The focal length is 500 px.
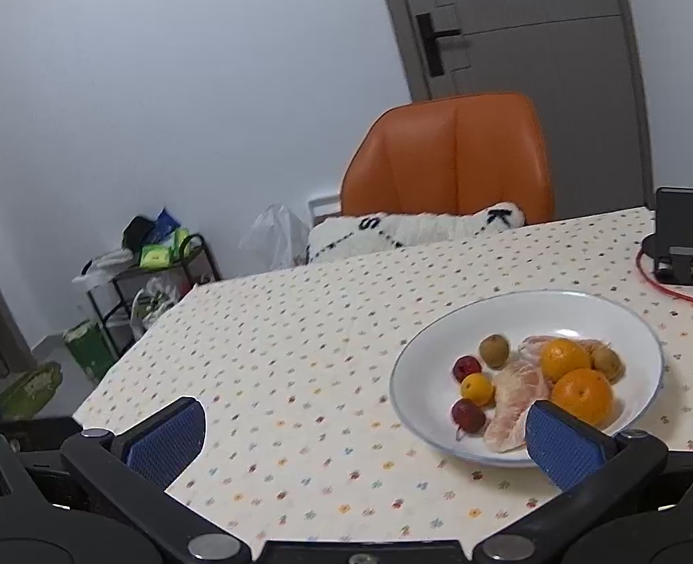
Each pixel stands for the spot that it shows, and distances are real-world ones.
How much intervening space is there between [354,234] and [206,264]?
4.376 feet

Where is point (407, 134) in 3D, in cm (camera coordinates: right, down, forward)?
(12.7, -30.9, 102.3)

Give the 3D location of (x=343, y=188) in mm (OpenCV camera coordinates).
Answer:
(-6, -204, 1083)

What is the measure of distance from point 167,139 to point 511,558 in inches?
86.53

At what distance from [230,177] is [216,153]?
120 millimetres

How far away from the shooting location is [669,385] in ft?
1.055

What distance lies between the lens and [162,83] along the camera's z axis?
1.893 metres

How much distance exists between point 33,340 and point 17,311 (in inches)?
8.24

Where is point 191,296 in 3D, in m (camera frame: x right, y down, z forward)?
(-0.247, 0.023, 0.778)

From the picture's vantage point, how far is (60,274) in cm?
244.0

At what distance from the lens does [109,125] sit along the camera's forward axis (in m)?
2.014

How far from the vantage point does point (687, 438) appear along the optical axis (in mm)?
272

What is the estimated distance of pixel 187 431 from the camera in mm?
116

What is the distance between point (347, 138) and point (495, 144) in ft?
3.496

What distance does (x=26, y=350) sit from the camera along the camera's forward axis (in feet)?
8.252

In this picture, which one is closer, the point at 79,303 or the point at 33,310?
the point at 79,303

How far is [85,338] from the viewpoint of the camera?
216.5 centimetres

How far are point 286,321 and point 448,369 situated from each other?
253 millimetres

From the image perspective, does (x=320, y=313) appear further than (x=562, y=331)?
Yes

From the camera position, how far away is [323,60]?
1757 millimetres

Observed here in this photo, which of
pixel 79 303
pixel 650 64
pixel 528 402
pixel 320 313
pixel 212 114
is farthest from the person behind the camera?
pixel 79 303

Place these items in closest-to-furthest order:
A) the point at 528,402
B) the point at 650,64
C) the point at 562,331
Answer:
1. the point at 528,402
2. the point at 562,331
3. the point at 650,64

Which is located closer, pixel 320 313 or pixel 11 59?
pixel 320 313
